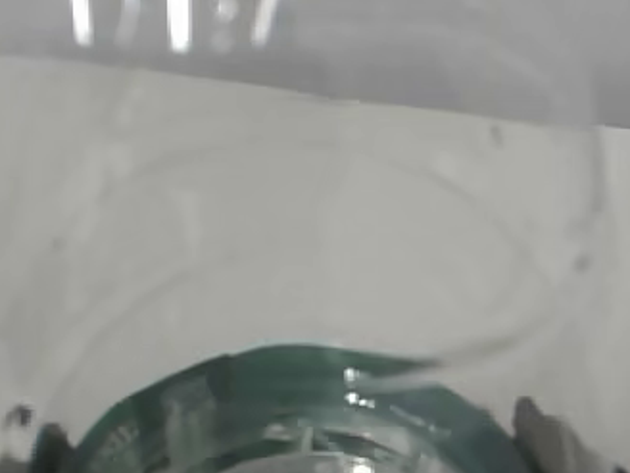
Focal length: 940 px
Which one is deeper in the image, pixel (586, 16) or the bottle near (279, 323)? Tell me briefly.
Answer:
Comparing pixel (586, 16) and the bottle near (279, 323), the more distant object is pixel (586, 16).
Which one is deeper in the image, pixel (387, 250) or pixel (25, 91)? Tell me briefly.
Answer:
Comparing pixel (387, 250) and pixel (25, 91), the more distant object is pixel (25, 91).
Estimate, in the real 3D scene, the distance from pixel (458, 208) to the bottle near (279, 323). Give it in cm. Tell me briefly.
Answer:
Straight-line distance, pixel (458, 208) to the bottle near (279, 323): 6.6 cm.
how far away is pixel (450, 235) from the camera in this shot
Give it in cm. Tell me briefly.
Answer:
The estimated depth of pixel (450, 235) from the camera is 27.0 cm.
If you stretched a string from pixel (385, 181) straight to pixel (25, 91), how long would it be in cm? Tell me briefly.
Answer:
The segment joining pixel (385, 181) and pixel (25, 91) has a length of 15.8 cm.
